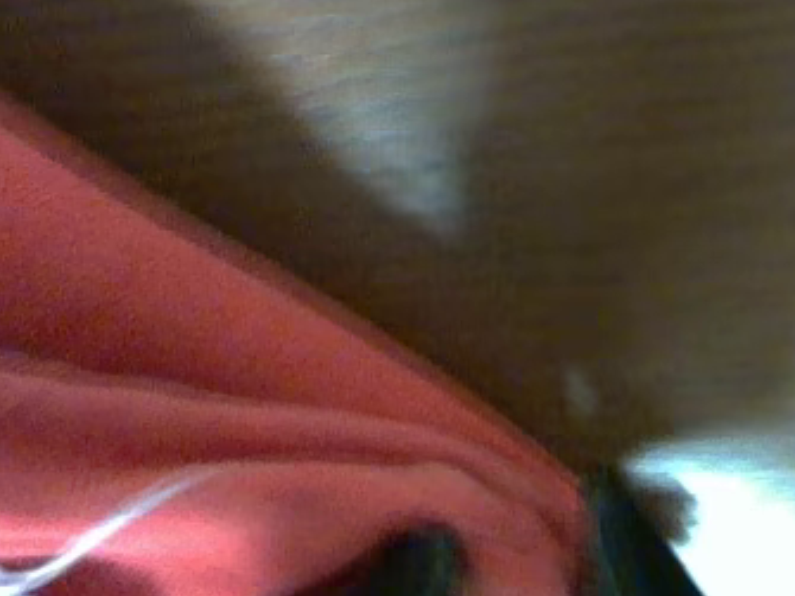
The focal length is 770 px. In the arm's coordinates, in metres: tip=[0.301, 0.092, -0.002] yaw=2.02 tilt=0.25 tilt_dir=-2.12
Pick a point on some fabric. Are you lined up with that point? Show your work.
Fabric: pixel (34, 350)
Spot straight below the gripper: (514, 528)
Error right in the image ~ -0.062 m
Error up in the image ~ 0.021 m
Image right, in the arm's axes = (cos(yaw), sin(yaw)) = (cos(2.02), sin(2.02)) = (-0.434, 0.901)
Image up, in the arm's axes = (-sin(yaw), cos(yaw)) = (-0.901, -0.434)
Move = error right * image right + error up * image up = -0.062 * (-0.434, 0.901) + 0.021 * (-0.901, -0.434) = (0.008, -0.065) m
Goal = tip + move = (0.301, 0.092) + (0.008, -0.065) = (0.309, 0.027) m
Length of the move = sqrt(0.008**2 + (-0.065)**2) = 0.065 m
Lined up (within 0.02 m)? 0.065 >= 0.02, so no
